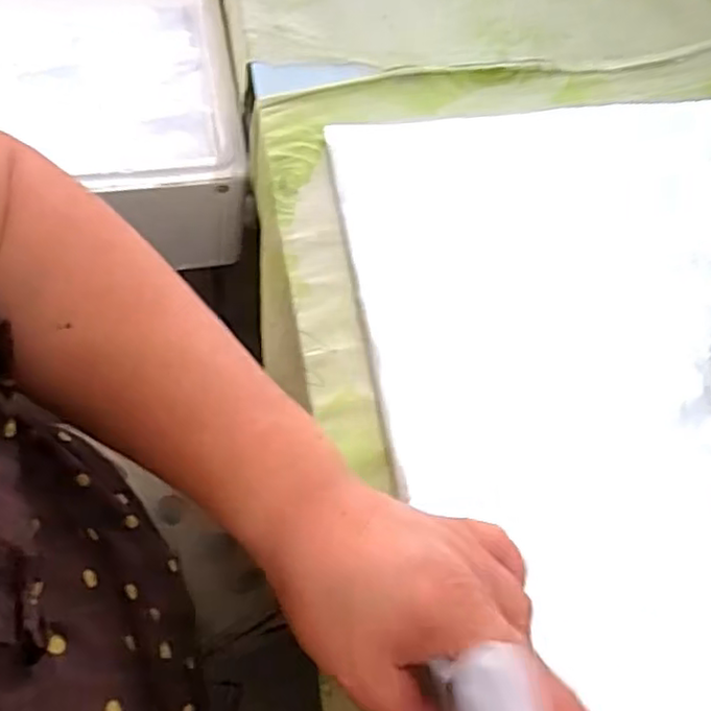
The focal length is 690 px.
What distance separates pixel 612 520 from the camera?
0.397 m

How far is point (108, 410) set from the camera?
317 mm

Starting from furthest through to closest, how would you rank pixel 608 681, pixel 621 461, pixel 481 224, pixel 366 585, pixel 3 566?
pixel 481 224, pixel 621 461, pixel 608 681, pixel 366 585, pixel 3 566

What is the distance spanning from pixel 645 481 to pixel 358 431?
164 millimetres

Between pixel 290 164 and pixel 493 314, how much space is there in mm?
175

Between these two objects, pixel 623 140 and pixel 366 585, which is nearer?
pixel 366 585

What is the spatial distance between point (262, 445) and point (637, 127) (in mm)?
380

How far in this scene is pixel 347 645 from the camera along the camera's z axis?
0.297 m

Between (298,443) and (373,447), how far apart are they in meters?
0.086

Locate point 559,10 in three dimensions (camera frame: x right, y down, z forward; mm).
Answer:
(168, -288, 563)

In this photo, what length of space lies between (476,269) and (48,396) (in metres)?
0.272

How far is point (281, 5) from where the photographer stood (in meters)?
0.542

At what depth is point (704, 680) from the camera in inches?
14.57

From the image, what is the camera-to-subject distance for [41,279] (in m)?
0.292

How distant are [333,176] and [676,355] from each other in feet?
0.813

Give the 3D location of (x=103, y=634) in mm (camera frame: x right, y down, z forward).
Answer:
(-107, 117, 298)

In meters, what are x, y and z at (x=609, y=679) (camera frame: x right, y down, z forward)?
(0.124, 0.158, 0.365)

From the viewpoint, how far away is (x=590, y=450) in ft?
1.349

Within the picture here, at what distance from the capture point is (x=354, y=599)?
0.973 ft

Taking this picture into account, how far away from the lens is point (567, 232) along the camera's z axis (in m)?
0.467

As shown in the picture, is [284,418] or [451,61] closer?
[284,418]

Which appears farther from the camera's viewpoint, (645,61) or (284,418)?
(645,61)

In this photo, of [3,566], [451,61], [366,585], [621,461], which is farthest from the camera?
[451,61]
